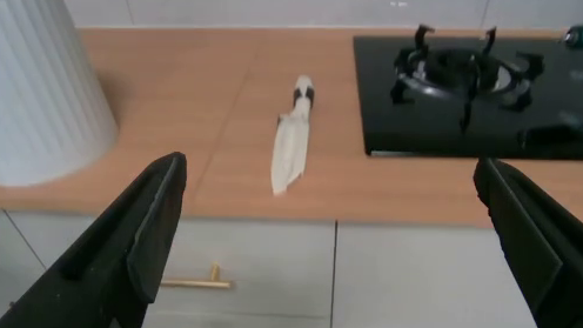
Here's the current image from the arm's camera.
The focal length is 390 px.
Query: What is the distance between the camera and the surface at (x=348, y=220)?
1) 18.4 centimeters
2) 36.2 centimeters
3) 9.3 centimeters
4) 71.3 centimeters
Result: 2
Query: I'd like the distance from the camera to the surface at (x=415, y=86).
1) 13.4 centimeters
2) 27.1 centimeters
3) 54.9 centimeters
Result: 3
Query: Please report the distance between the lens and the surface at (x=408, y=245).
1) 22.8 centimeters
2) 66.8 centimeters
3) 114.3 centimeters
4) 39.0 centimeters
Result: 4
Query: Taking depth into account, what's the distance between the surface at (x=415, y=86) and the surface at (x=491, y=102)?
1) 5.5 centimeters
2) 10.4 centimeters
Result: 2
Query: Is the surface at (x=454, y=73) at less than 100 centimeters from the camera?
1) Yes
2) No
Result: 1
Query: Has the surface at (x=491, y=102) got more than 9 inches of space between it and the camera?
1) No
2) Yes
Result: 2
